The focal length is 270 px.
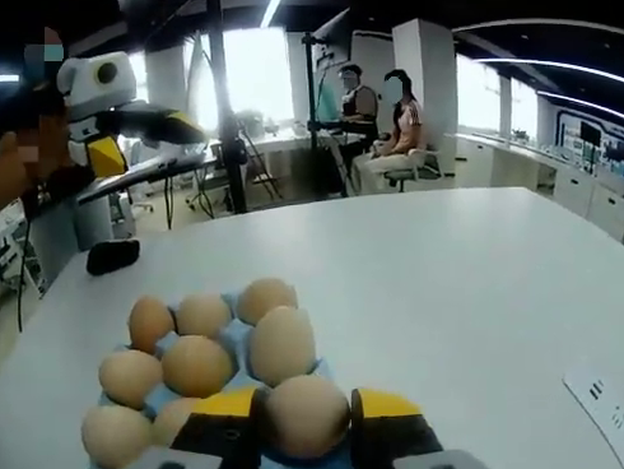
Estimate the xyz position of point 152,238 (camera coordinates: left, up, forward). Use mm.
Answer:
(273, -1, 400)

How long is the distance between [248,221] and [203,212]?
2523mm

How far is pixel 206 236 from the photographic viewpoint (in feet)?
1.278

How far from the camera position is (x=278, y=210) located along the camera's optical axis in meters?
0.467

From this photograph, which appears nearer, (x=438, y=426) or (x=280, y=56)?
(x=438, y=426)

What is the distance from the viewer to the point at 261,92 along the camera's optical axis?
144.66 inches

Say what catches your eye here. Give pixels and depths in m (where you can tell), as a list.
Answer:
- brown egg (306, 417): 0.088 m
- paper label (609, 412)
- large white round table (468, 295): 0.231 m

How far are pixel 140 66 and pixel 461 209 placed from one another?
4.672 meters

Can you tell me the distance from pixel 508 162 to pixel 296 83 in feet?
10.559

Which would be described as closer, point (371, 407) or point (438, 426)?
point (371, 407)

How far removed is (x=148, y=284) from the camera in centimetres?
27.6

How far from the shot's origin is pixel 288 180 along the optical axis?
2.308m

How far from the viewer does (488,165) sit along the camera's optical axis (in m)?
2.254

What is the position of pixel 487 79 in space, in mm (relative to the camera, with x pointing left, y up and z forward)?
(-3673, 3410, 4068)

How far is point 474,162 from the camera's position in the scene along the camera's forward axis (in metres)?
2.478

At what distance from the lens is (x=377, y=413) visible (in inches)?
3.09

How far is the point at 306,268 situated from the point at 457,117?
14.678 ft

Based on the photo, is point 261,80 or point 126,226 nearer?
point 126,226
